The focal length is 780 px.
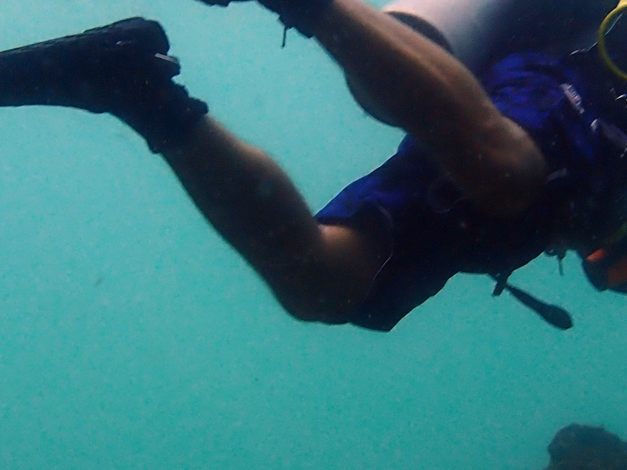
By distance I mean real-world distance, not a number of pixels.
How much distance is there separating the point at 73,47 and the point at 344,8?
93cm

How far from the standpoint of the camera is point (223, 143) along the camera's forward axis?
2813 millimetres

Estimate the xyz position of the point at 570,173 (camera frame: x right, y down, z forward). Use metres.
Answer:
(1.11, -0.27, 3.28)

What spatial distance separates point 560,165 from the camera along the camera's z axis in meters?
3.31

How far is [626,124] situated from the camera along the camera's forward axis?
11.8 ft

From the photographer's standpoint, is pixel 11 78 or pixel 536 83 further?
pixel 536 83

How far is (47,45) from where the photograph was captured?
8.99 ft

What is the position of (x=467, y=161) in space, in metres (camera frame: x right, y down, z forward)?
(0.57, -0.27, 2.84)

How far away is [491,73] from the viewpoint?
369 cm

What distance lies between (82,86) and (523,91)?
6.12ft

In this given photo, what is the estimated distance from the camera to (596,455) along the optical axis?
10163mm

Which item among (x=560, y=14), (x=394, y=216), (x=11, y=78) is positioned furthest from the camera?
(x=560, y=14)

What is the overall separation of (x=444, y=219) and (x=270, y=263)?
2.65 feet

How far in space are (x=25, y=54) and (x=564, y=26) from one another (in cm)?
274

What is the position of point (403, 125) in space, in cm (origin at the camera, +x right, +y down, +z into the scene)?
(33, -41, 284)

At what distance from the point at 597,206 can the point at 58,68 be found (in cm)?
247

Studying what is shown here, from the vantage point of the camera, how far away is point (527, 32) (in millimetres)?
4038

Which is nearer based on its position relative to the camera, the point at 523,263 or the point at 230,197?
the point at 230,197

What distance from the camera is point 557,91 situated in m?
3.43

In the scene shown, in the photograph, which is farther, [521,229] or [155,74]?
[521,229]

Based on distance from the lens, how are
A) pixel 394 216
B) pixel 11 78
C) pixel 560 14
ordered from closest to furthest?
pixel 11 78 → pixel 394 216 → pixel 560 14

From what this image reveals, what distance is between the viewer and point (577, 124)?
334 cm

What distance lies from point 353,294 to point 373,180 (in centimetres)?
56
